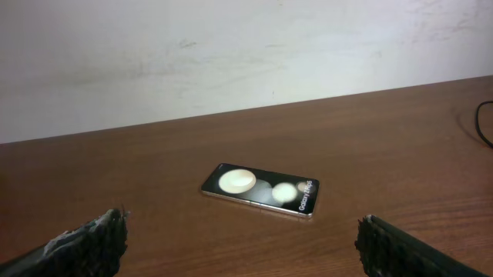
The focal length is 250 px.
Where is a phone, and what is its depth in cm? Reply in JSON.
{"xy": [281, 192], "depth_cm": 34.9}
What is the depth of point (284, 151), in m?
0.45
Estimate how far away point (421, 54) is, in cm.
61.7
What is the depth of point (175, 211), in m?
0.34
